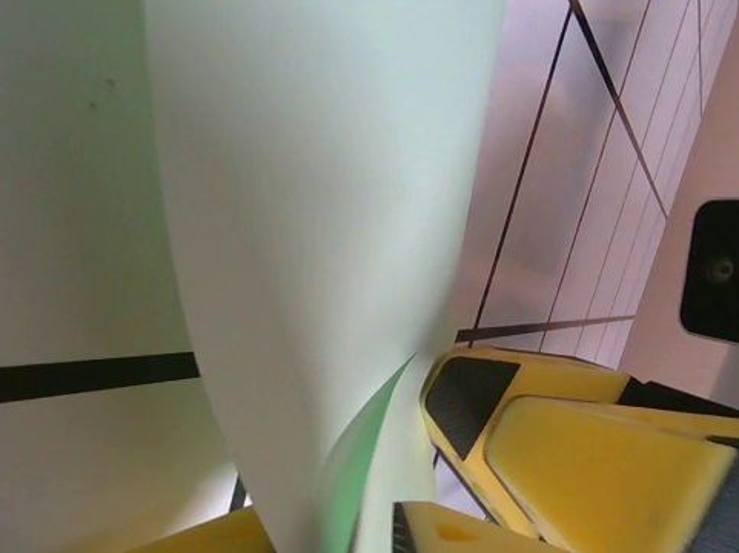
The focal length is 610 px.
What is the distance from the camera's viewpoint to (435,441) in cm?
15.8

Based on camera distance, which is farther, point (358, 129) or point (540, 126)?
point (540, 126)

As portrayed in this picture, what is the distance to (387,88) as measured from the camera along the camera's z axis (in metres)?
0.097

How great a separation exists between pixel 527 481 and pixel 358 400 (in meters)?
0.037

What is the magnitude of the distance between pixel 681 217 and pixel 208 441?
687 mm

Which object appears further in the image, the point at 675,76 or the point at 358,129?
the point at 675,76

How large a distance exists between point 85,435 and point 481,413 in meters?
0.104

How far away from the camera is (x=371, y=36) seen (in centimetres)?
9.0

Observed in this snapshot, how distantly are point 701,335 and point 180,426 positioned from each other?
0.543 ft

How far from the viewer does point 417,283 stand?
12.3cm

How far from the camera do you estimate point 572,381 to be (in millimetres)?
165

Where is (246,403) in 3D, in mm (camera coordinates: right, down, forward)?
(-16, 17, 80)

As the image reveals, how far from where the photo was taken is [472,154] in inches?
5.31

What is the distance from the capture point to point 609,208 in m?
0.321

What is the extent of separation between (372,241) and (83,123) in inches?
2.05

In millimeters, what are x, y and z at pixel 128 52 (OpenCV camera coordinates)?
(-25, -23, 62)

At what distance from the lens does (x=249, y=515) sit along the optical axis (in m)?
0.082

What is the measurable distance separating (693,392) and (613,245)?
0.378 metres

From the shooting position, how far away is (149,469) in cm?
8.1

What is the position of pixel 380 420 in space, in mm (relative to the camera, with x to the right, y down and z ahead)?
(2, 28, 118)

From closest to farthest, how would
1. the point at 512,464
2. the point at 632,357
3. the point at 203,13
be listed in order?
1. the point at 203,13
2. the point at 512,464
3. the point at 632,357

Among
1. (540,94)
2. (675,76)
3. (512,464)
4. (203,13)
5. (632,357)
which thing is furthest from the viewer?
(632,357)

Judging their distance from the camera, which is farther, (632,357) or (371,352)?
(632,357)
